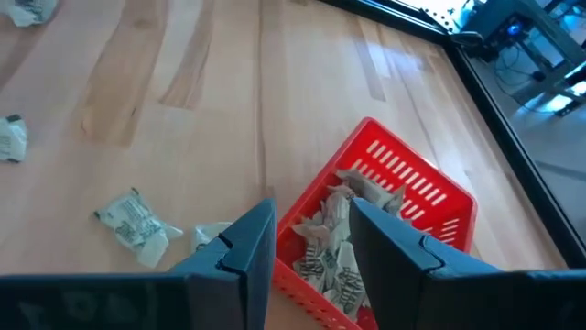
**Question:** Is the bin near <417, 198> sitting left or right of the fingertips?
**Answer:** right

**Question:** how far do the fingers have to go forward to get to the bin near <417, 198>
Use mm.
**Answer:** 133 millimeters

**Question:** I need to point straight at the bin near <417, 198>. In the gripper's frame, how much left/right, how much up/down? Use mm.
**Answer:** 96 millimeters right, 62 millimeters down

